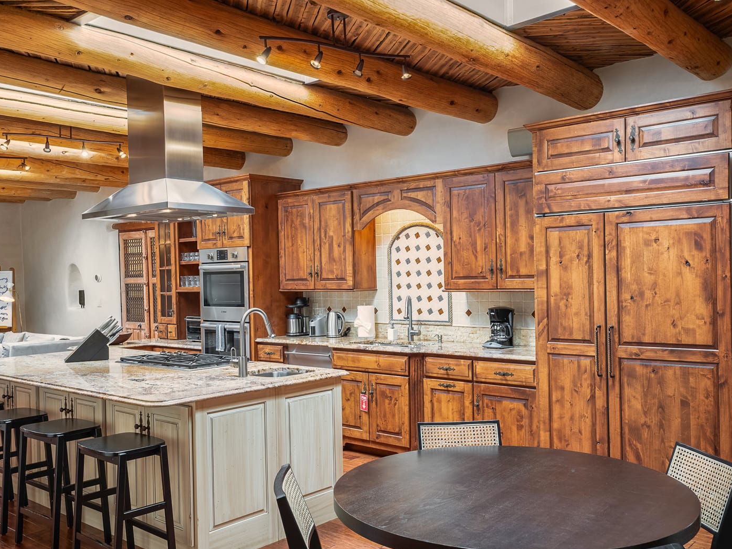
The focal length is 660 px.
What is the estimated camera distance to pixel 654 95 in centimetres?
448

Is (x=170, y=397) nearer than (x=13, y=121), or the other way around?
(x=170, y=397)

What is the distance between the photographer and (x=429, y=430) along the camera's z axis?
9.73 feet

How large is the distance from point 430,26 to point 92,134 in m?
4.24

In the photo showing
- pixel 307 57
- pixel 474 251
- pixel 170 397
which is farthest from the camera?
pixel 474 251

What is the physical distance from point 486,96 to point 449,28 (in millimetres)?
1875

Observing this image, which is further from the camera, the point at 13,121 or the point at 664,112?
the point at 13,121

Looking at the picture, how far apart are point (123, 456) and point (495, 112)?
3760mm

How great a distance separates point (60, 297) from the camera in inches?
421

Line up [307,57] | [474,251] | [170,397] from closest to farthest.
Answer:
[170,397]
[307,57]
[474,251]

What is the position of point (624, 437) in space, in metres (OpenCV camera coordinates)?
(1.59, 1.00, 3.98)

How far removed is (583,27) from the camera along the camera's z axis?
384 cm

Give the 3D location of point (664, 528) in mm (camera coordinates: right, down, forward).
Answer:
(825, 702, 1785)

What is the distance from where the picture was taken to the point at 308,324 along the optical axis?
6.74 meters

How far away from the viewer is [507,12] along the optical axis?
3785 millimetres

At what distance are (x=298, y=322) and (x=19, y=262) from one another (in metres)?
7.23

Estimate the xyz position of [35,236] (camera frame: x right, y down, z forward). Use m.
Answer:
(-5.48, -0.64, 11.29)

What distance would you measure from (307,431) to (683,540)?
2565 millimetres

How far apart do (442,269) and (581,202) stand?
1.86m

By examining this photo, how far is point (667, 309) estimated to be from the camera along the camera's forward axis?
3.82 metres

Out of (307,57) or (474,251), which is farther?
(474,251)

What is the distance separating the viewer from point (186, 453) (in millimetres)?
3462

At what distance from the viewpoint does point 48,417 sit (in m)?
4.45
